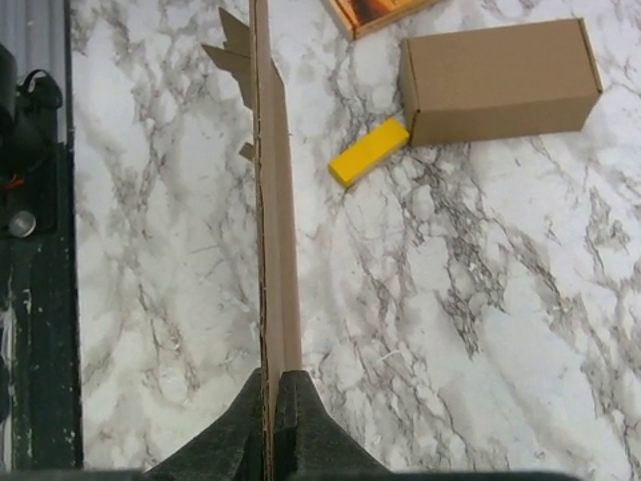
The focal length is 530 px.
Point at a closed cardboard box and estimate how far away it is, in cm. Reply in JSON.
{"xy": [500, 79], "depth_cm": 51.0}
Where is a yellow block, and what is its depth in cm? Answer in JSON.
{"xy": [367, 151], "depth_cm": 54.0}
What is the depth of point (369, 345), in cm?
50.0
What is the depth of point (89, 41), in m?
0.627
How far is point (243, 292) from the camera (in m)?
0.525
